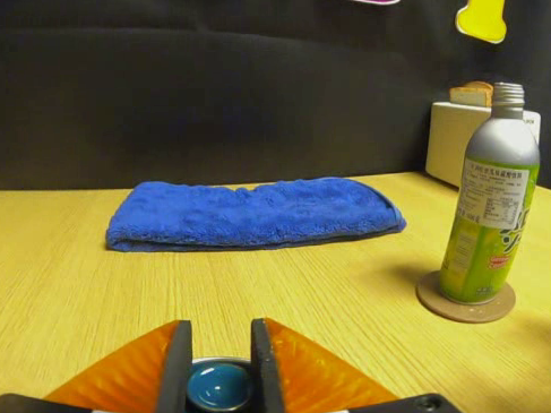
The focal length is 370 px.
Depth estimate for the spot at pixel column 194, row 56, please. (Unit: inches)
It's 18.4 in away.

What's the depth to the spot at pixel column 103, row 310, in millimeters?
263 mm.

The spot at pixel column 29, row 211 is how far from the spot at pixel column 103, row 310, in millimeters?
Looks like 299 mm.

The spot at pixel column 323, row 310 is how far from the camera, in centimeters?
It's about 29.1 cm away.

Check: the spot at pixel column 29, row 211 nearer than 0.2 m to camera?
nope

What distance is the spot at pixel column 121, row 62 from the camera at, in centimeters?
Estimated at 44.0 cm.

